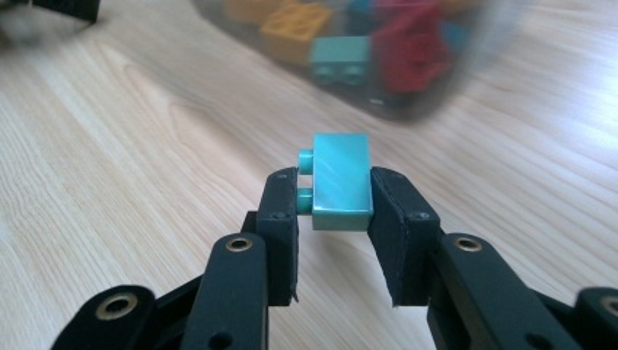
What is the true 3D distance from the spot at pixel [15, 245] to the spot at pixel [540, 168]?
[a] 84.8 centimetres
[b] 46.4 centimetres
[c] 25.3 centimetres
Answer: c
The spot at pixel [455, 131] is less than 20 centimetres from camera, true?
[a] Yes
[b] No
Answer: a
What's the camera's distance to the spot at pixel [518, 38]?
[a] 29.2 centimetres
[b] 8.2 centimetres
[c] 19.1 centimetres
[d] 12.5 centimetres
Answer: c
